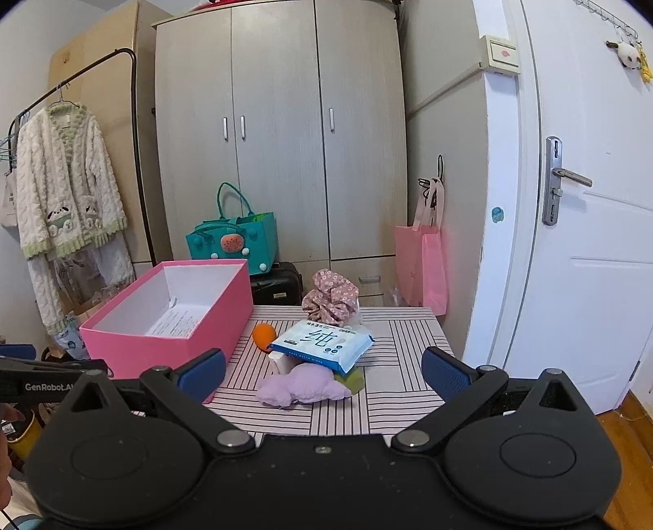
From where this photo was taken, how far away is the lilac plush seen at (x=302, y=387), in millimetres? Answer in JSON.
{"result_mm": 357}
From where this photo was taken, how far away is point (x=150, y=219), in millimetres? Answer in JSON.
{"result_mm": 1300}
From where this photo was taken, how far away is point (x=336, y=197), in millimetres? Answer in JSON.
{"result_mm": 1221}
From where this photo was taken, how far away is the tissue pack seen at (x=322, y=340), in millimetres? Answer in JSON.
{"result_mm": 410}
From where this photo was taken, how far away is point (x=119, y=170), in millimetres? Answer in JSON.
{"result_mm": 1163}
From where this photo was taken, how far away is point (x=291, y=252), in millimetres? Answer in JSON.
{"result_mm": 1296}
